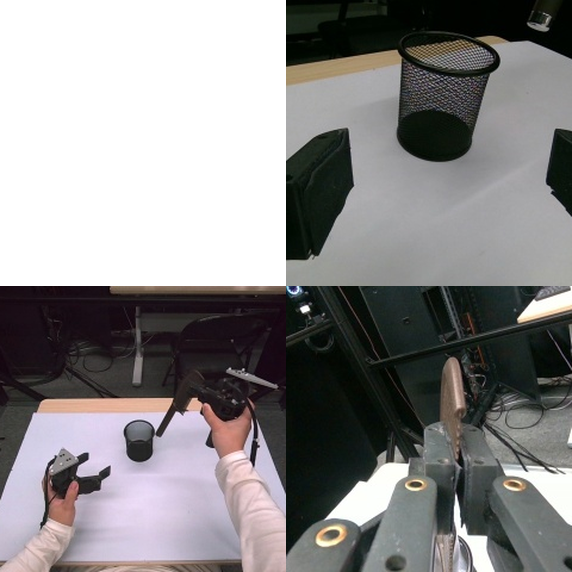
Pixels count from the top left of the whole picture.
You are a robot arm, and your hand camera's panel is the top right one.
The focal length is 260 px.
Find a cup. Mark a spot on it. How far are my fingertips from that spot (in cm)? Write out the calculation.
Where the fingertips would meet: at (457, 147), depth ≈ 11.2 cm
Cup: at (447, 94), depth ≈ 21.1 cm
Forward = object depth − fingertip depth = 21.1 − 11.2 = 9.9 cm
Right of the fingertips ≈ 0.1 cm
Down from the fingertips ≈ -4.2 cm
Distance = √(forward² + right² + down²) = √(9.9² + 0.1² + (-4.2)²) = 10.8 cm
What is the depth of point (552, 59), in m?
0.524
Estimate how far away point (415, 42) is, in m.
0.248
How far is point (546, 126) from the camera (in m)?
0.332
